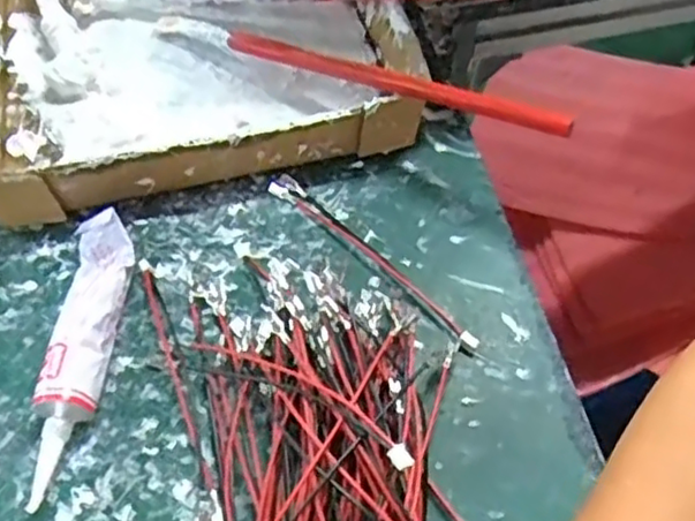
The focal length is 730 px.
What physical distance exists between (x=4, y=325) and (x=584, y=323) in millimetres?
720

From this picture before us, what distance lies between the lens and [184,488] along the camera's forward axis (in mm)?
302

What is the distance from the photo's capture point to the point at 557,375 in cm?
32.4

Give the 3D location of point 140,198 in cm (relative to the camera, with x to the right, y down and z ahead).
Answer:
(-10.8, -3.2, 38.6)

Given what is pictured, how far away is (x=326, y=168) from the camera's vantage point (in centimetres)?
39.5

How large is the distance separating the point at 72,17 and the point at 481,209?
0.891 feet

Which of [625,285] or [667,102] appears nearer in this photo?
[625,285]

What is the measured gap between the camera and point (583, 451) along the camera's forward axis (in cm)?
30.6

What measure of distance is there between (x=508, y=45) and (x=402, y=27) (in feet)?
0.433

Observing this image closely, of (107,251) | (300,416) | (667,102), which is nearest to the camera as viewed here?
(300,416)

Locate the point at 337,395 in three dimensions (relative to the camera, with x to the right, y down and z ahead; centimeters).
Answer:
(-0.4, 5.3, 28.6)

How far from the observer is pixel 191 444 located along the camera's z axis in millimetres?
312

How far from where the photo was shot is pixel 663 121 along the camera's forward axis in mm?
960

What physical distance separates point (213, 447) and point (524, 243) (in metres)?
0.702

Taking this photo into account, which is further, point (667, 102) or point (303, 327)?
point (667, 102)

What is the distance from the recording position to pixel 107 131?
41.2cm

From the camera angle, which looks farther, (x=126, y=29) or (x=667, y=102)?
(x=667, y=102)

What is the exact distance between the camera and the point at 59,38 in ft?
1.433

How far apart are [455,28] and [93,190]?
0.878 ft

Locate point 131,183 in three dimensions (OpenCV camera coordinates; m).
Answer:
(-0.110, -0.039, 0.378)

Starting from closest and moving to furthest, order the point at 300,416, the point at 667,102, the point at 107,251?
the point at 300,416 → the point at 107,251 → the point at 667,102

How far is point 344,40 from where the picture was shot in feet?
1.487
